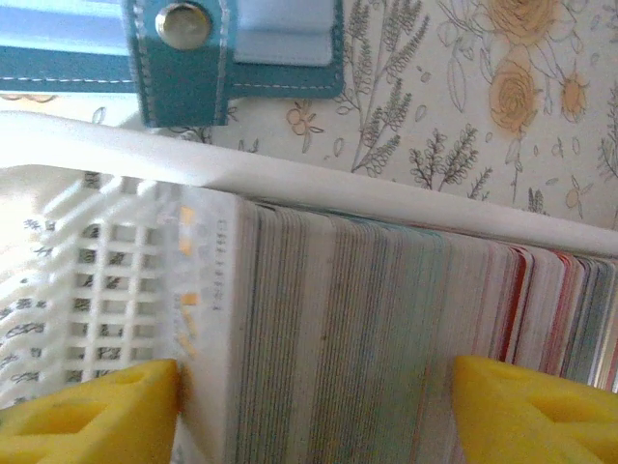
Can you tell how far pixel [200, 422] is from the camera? It's roughly 3.1in from the lens.
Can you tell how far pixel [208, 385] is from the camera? It's roughly 3.0in from the lens.
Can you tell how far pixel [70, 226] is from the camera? It's roughly 4.1in from the lens.
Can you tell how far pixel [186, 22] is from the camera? It's roughly 2.9in from the lens.
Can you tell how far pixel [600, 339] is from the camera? It's roughly 4.5in from the lens.
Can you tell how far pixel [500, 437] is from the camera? It's roughly 2.8in from the lens.
